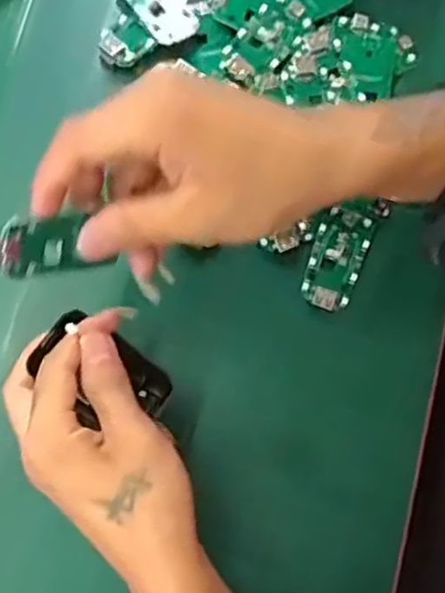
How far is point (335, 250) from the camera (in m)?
0.398
